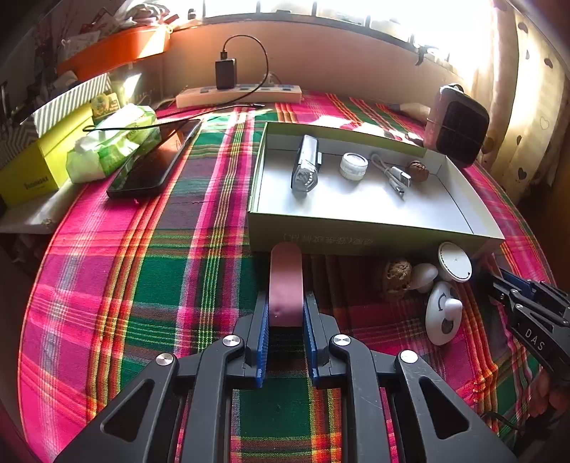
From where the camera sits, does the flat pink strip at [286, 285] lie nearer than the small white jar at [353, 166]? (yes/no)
Yes
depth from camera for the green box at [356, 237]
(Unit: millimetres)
132 millimetres
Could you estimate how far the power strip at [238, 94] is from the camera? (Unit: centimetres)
34.4 centimetres
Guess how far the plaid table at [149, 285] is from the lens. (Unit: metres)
0.127 metres
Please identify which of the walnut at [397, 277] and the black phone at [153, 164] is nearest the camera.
The walnut
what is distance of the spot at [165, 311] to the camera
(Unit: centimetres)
11.8 centimetres
